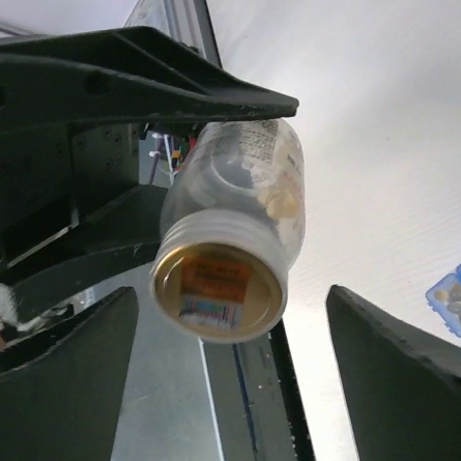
the bottle distance from viewpoint = 11.1 cm
